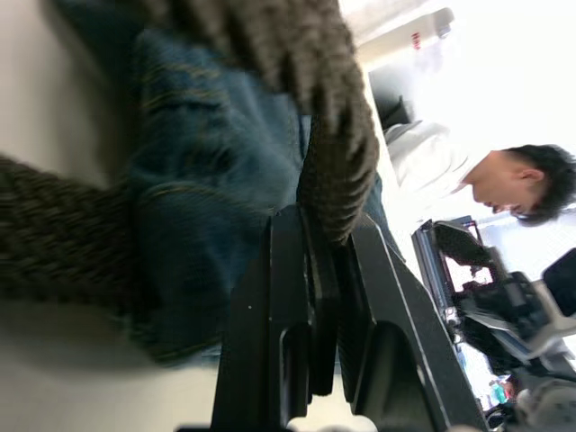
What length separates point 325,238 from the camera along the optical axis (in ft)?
0.23

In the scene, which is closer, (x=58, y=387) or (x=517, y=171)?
(x=58, y=387)

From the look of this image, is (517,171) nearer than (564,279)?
No

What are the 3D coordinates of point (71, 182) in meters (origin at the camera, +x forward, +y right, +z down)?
(0.090, -0.055, -0.008)

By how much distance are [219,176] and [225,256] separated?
0.095 ft

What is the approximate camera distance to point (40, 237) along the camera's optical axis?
0.08 m

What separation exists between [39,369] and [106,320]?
17mm

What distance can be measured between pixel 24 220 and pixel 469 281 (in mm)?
295

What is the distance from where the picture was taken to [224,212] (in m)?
0.10

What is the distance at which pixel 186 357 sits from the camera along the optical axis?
0.09 metres

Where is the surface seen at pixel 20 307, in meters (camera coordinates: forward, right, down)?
(0.078, -0.060, 0.021)

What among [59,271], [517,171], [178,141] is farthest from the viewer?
[517,171]

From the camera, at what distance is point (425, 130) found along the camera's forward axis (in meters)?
0.99

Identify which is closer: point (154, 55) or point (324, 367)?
point (324, 367)

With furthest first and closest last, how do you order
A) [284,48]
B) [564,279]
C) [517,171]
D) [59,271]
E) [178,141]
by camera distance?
[517,171] > [564,279] > [178,141] > [59,271] > [284,48]

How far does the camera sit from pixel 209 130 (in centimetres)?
11.3

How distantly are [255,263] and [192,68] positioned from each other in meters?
0.08

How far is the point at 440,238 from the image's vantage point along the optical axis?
0.30 m

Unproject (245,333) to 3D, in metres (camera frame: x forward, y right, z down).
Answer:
(0.058, -0.007, 0.020)

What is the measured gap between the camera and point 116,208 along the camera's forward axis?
0.10m

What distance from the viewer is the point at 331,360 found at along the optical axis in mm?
65

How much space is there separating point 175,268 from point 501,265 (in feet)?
0.90

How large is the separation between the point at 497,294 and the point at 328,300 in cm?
27.1
